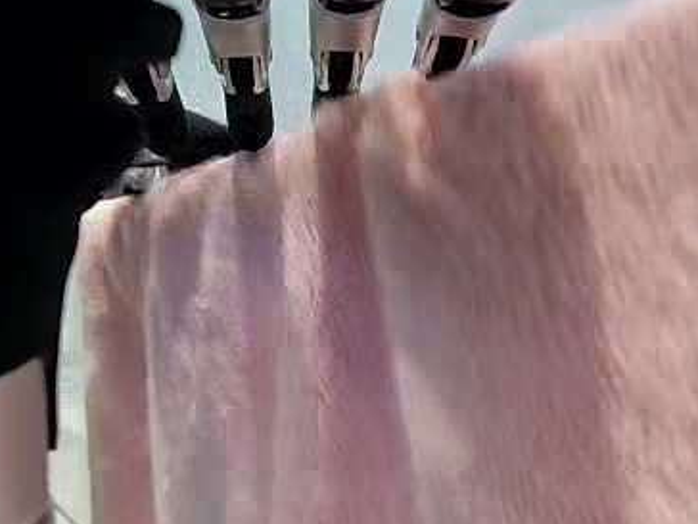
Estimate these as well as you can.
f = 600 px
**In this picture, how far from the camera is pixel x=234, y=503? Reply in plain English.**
147 millimetres, roughly.

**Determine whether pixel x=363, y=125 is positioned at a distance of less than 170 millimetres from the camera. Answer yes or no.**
yes

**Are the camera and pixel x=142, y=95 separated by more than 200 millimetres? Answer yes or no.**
no

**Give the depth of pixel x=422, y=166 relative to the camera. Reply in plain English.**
Approximately 125 millimetres.

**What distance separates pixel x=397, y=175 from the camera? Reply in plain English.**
It's roughly 127 millimetres from the lens.

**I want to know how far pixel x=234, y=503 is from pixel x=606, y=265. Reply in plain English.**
About 101 millimetres.

